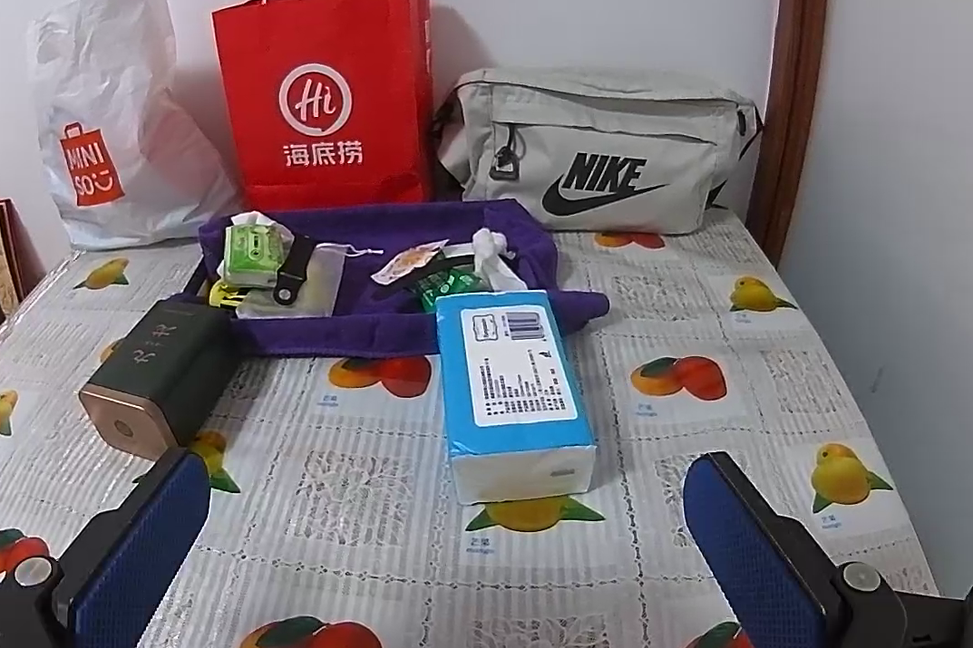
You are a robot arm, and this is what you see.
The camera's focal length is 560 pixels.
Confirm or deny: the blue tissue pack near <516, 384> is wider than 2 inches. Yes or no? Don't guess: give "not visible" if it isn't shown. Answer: yes
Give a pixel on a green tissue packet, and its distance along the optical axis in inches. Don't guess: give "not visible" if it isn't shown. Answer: <253, 250>, 20 inches
